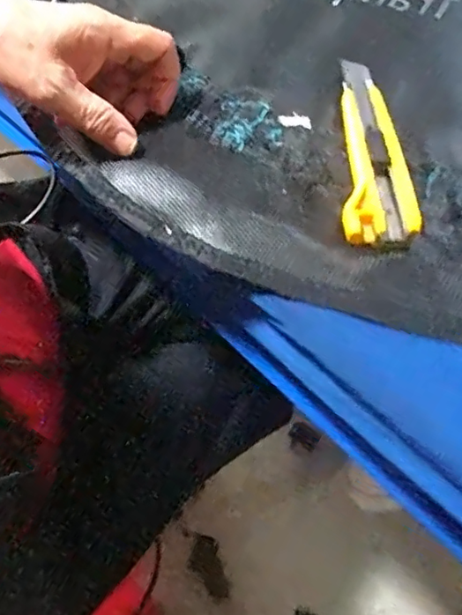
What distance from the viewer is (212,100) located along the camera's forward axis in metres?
0.394

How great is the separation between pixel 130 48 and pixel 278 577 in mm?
828

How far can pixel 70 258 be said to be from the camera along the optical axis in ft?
1.406

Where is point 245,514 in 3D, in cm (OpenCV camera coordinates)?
(2.0, 33.9, 96.6)

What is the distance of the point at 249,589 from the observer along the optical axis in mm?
909

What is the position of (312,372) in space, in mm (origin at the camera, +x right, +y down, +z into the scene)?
(47, 36, 338)

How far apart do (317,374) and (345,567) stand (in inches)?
27.90

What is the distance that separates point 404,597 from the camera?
901 millimetres

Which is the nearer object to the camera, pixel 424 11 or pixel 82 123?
pixel 82 123

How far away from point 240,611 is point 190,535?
13.1 centimetres

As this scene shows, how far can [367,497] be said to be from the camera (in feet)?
2.659

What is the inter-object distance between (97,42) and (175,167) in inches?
3.59

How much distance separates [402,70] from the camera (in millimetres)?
443

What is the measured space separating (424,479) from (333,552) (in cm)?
69.9

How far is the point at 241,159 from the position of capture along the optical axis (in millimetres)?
370

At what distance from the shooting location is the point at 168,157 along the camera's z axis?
0.375 meters

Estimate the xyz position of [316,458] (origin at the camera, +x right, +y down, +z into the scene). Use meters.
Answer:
(0.146, 0.259, 1.019)

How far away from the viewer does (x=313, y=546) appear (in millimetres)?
942

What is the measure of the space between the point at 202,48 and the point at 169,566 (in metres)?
0.775
